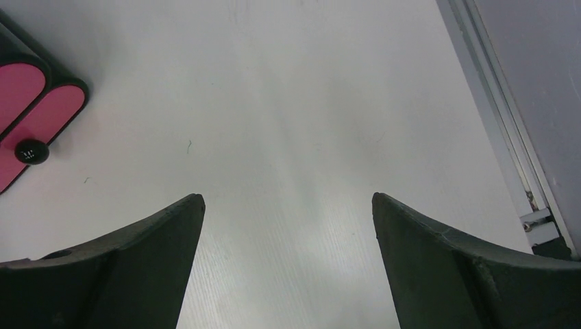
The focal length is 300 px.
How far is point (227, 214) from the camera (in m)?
0.365
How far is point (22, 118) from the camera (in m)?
0.314
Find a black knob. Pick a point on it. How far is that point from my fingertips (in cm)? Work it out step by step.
Where the fingertips would meet: pixel (285, 198), depth ≈ 15.0 cm
Black knob: pixel (31, 152), depth ≈ 33.1 cm
Forward = object depth - fingertip depth = 33.1 - 15.0 = 18.1 cm
Right of the fingertips ≈ -28.9 cm
Down from the fingertips ≈ -3.1 cm
Straight-line distance = √(forward² + right² + down²) = √(18.1² + (-28.9)² + (-3.1)²) = 34.2 cm
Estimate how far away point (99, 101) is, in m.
0.378
